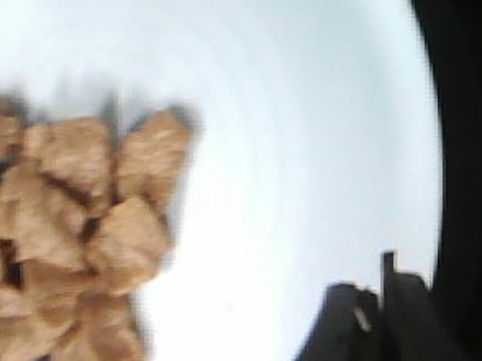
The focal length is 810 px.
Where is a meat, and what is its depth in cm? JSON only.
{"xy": [150, 158], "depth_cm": 18.9}
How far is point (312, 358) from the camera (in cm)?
9.0
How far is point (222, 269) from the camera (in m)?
0.19
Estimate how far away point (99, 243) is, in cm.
19.0
